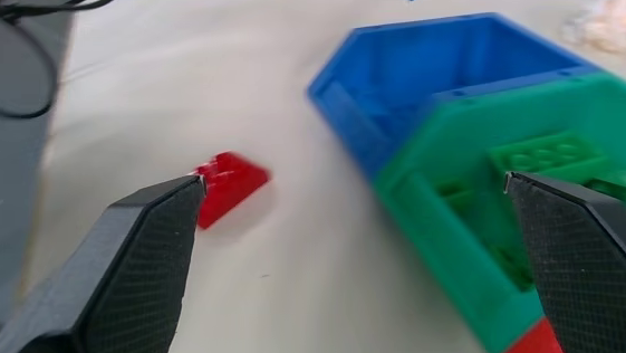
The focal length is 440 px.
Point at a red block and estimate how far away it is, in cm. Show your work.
Location: (232, 175)
Opposite edges: (206, 164), (237, 203)
Span in the image = √((237 − 206)² + (203 − 164)²) = 50 px
Real span ≈ 3.3 cm
Depth = focal length × real span ÷ span in the image = 440 × 3.3 ÷ 50 = 29.0 cm
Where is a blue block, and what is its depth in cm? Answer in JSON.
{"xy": [391, 72], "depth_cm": 35.6}
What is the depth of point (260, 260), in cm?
25.3
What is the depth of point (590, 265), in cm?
7.1
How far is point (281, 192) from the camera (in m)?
0.298
